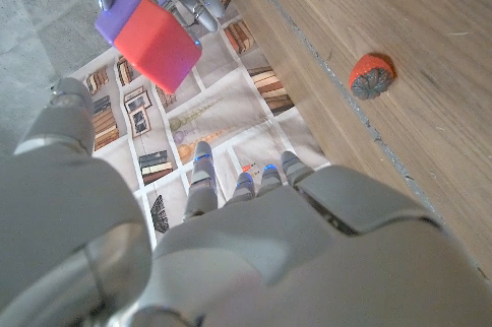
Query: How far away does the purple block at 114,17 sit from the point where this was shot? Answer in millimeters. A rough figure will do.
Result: 175 millimetres
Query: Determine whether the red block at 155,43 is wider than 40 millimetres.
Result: yes
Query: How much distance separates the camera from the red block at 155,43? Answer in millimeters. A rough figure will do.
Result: 149 millimetres
